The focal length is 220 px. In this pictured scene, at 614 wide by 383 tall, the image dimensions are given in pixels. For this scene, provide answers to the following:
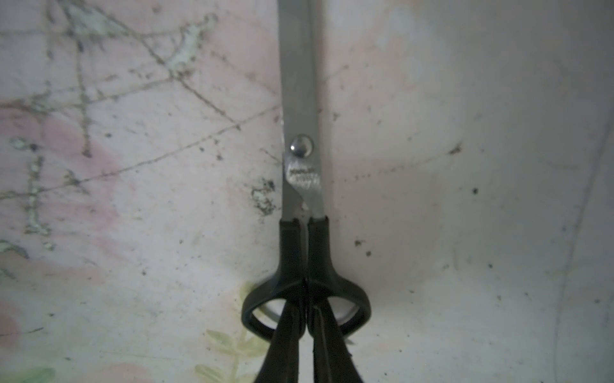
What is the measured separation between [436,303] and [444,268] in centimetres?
1.9

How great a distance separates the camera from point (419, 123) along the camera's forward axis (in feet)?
0.21

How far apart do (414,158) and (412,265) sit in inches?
1.66

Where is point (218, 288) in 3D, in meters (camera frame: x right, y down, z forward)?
(-0.037, 0.041, 0.093)

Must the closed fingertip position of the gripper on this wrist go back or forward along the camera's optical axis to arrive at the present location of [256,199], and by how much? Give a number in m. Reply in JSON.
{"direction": "back", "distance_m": 0.021}

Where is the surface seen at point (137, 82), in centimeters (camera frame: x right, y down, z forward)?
(-4.7, -2.7, 6.0)

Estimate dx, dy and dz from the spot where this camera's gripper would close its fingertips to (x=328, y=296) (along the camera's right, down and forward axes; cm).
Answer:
(0.9, -1.1, -1.1)

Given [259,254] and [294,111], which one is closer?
[294,111]

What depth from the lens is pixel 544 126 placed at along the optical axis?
62 mm

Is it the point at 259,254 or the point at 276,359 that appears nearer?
the point at 276,359

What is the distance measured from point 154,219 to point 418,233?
0.318 feet

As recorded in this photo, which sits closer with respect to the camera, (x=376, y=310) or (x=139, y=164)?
(x=139, y=164)

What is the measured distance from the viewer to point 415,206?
7.4 cm

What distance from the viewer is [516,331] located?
0.10 meters

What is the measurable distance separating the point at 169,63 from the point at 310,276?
7.7 cm

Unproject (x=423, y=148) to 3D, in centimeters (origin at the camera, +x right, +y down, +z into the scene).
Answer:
(3.7, -1.1, 6.6)

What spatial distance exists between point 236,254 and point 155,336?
7.1 centimetres

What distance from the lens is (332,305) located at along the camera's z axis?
96mm

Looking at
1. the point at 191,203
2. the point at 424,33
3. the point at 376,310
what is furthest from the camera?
the point at 376,310

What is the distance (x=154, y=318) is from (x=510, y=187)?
15.5 cm

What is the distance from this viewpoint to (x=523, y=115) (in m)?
0.06

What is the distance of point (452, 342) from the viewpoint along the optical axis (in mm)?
105

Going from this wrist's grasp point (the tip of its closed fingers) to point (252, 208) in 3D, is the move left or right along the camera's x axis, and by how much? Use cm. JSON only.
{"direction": "left", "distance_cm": 1.9}

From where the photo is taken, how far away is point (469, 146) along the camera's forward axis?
0.07 meters

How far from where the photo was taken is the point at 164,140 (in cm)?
6.7

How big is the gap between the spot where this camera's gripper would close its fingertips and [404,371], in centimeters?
7.1

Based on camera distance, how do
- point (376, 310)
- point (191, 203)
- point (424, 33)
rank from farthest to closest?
point (376, 310)
point (191, 203)
point (424, 33)
